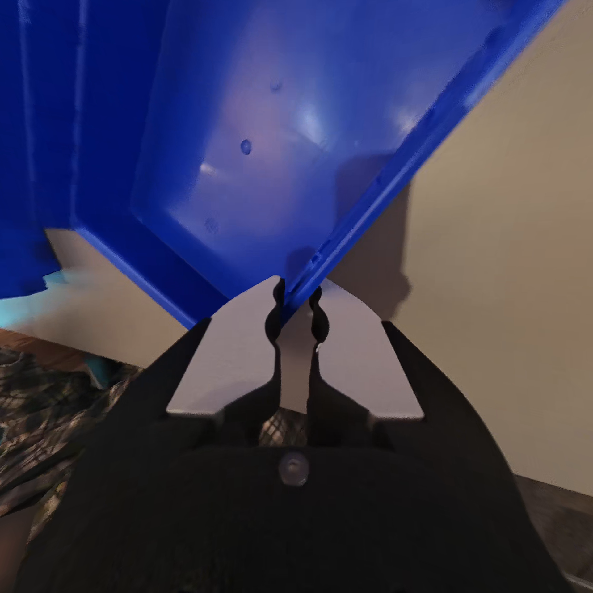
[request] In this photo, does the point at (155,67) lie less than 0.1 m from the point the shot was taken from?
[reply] no
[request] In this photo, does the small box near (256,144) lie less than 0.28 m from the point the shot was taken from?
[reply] yes
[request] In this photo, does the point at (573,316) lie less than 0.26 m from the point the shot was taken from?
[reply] yes
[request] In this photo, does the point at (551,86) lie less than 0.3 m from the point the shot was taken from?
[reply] yes
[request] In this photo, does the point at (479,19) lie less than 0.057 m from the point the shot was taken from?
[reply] no
